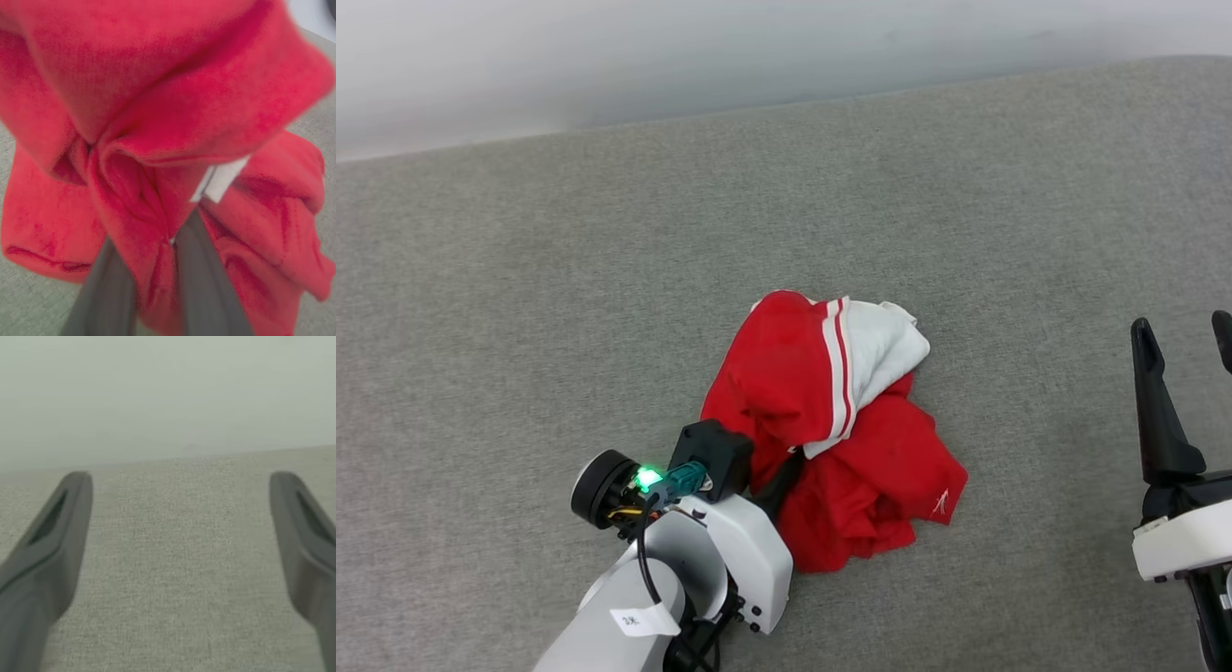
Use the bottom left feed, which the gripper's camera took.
nearer item, the spot at pixel x=240, y=469 vs the spot at pixel x=265, y=671 - The spot at pixel x=265, y=671.
the spot at pixel x=224, y=400 camera depth - 24.1 inches.
depth reading for the spot at pixel x=240, y=624 - 10.7 inches.
proximity winner the spot at pixel x=210, y=542 vs the spot at pixel x=13, y=438 - The spot at pixel x=210, y=542.
